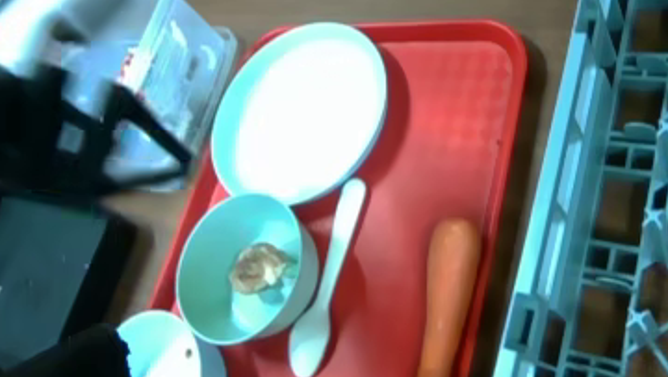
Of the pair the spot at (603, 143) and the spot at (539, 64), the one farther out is the spot at (539, 64).
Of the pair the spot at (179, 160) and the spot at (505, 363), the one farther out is the spot at (179, 160).
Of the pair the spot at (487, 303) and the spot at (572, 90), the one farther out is the spot at (487, 303).
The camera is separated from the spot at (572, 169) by 0.345 m.
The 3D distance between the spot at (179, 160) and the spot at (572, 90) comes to 0.232 m.
